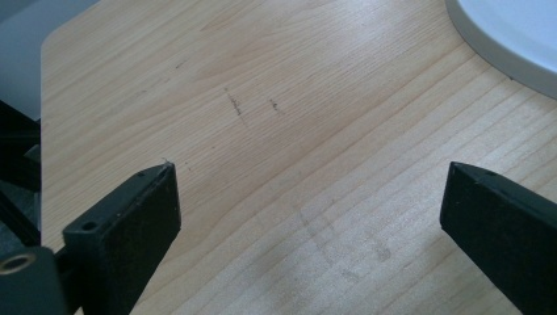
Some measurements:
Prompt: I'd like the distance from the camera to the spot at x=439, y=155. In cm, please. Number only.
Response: 13.2

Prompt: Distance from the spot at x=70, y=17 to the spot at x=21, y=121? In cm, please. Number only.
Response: 43.7

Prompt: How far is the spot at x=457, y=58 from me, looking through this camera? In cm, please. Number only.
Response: 15.3

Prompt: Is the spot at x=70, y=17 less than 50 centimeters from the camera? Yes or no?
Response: No.

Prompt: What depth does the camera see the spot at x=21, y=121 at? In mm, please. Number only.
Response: 1018

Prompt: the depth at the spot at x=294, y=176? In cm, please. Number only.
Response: 15.0

